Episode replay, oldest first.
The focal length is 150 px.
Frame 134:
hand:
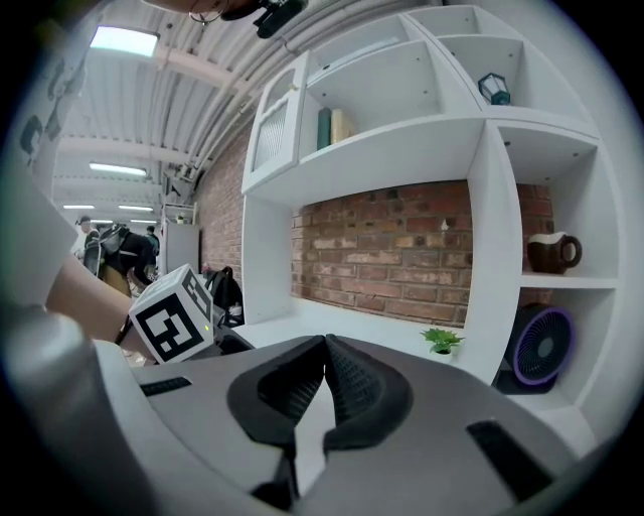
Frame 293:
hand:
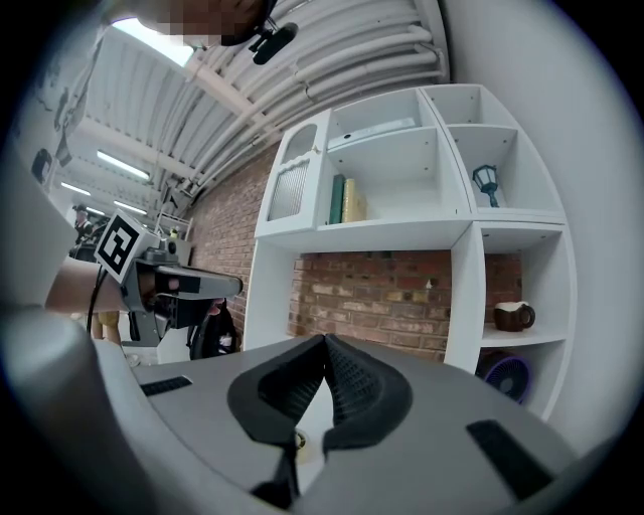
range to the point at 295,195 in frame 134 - 57.1 cm.
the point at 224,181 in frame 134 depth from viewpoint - 161.2 cm.
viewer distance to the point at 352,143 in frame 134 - 27.3 cm.
